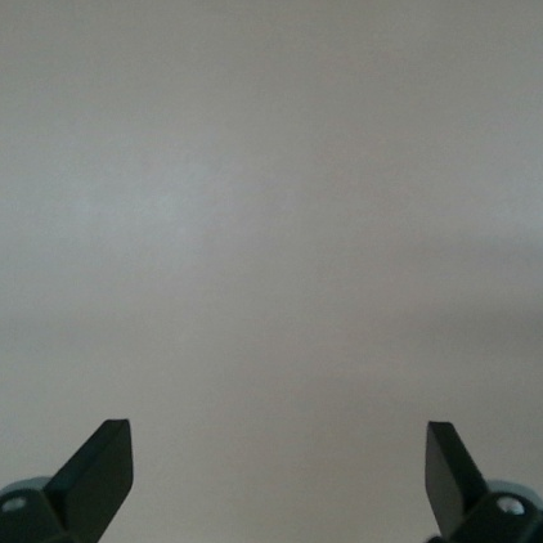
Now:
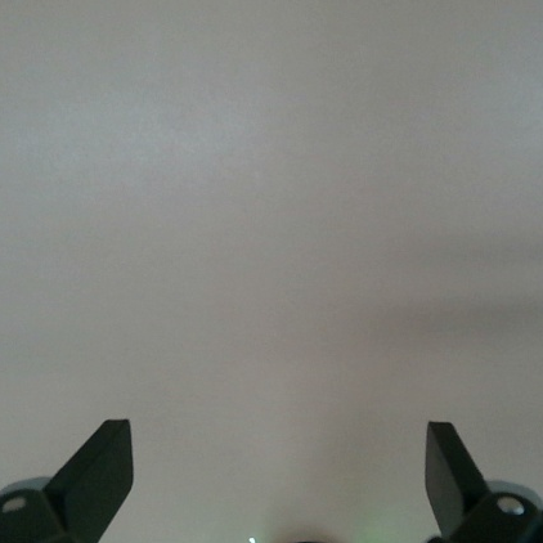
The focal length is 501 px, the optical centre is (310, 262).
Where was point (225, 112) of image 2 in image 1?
[150, 277]
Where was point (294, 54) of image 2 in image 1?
[222, 223]
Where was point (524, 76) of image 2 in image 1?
[464, 257]
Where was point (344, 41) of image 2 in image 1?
[275, 212]
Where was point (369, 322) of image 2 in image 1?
[294, 503]
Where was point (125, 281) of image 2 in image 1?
[38, 442]
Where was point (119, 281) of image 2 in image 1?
[31, 441]
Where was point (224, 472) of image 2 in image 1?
out of view
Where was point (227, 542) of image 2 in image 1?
out of view
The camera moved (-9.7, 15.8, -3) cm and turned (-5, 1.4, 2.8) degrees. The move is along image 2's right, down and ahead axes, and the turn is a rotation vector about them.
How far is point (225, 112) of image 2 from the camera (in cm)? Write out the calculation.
In image 1: (150, 277)
Lens distortion: small
With the camera's turn undone = (150, 277) rotated by (5, -1.4, -2.8) degrees = (136, 241)
Disparity in y = 241 - 112 = 129 px
Pixels from centre = 241 - 262 = -21 px
Depth = (focal length * move down - pixels from centre * move ahead) / disparity = (501 * 15.8 - (-21) * (-3)) / 129 = (7915.8 - 63) / 129 = 7852.8 / 129 = 60.9 cm
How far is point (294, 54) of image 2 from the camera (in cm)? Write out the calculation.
In image 1: (222, 223)
Lens distortion: small
With the camera's turn undone = (222, 223) rotated by (5, -1.4, -2.8) degrees = (205, 183)
Disparity in y = 183 - 54 = 129 px
Pixels from centre = 183 - 262 = -79 px
Depth = (focal length * move down - pixels from centre * move ahead) / disparity = (501 * 15.8 - (-79) * (-3)) / 129 = (7915.8 - 237) / 129 = 7678.8 / 129 = 59.5 cm
